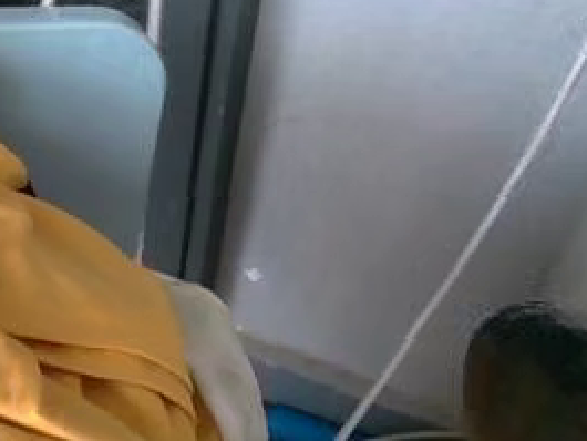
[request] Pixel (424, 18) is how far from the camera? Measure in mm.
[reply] Close to 805mm.
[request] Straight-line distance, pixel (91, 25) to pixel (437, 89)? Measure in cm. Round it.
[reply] Roughly 44cm in a straight line.
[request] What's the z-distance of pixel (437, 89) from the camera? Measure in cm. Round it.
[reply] 83cm.
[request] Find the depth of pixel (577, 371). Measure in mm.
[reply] Depth: 88mm.
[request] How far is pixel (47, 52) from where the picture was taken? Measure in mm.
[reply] It's 446mm away.
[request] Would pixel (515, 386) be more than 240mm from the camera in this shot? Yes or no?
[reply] No
